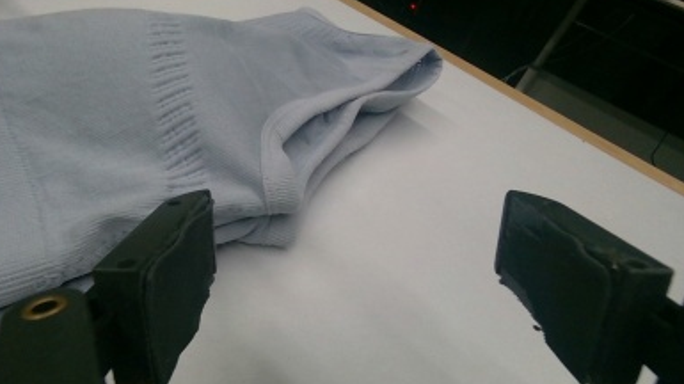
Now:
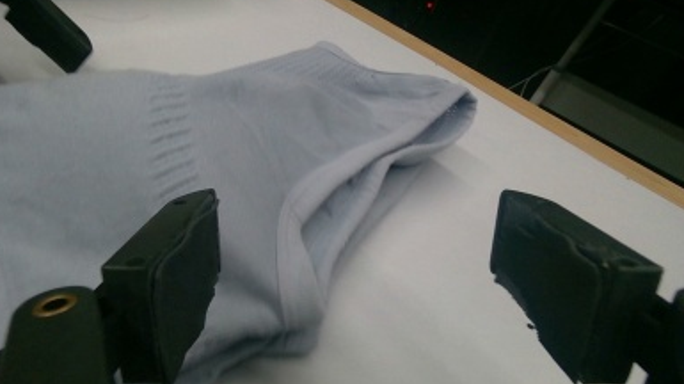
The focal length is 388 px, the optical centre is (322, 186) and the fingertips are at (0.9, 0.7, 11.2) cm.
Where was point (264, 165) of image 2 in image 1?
[249, 88]
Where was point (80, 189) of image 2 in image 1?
[89, 93]
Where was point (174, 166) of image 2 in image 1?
[172, 77]
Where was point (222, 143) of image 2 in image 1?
[214, 65]
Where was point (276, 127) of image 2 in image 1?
[260, 63]
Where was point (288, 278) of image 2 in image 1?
[270, 168]
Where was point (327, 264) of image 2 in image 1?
[304, 173]
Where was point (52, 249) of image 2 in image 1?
[65, 141]
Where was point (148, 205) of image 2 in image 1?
[149, 107]
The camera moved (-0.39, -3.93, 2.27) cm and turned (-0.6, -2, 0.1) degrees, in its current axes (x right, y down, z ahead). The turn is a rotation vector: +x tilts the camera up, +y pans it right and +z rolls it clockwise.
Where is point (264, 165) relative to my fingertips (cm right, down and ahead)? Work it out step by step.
Match in image 1: (249, 88)
Lens distortion: small
Corrected for the turn = (249, 88) rotated by (0.6, 2, -0.1) degrees = (263, 84)
Parallax in y = 84 - 165 = -81 px
Pixels from centre = 84 - 186 = -102 px
Depth = (focal length * move down - pixels from centre * move ahead) / parallax = (388 * (-3.93) - (-102) * 2.27) / (-81) = (-1524.84 - (-231.54)) / (-81) = -1293.3 / (-81) = 16.0 cm
Right of the camera = (x - centre x) * depth / focal length = (264 - 322) * 16.0 / 388 = -2.4 cm
Down from the camera = (y - centre y) * depth / focal length = (165 - 186) * 16.0 / 388 = -0.9 cm
Offset = (right, down, depth) - fingertips = (-2.4, -0.9, 16.0) - (0.9, 0.7, 11.2) = (-3.3, -1.6, 4.8) cm
Between the fingers? no
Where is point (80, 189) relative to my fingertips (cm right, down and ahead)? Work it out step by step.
Match in image 1: (89, 93)
Lens distortion: small
Corrected for the turn = (89, 93) rotated by (0.6, 2, -0.1) degrees = (106, 91)
Parallax in y = 91 - 189 = -98 px
Pixels from centre = 91 - 186 = -95 px
Depth = (focal length * move down - pixels from centre * move ahead) / parallax = (388 * (-3.93) - (-95) * 2.27) / (-98) = (-1524.84 - (-215.65)) / (-98) = -1309.19 / (-98) = 13.4 cm
Right of the camera = (x - centre x) * depth / focal length = (80 - 322) * 13.4 / 388 = -8.4 cm
Down from the camera = (y - centre y) * depth / focal length = (189 - 186) * 13.4 / 388 = 0.1 cm
Offset = (right, down, depth) - fingertips = (-8.4, 0.1, 13.4) - (0.9, 0.7, 11.2) = (-9.3, -0.6, 2.2) cm
Between the fingers? no
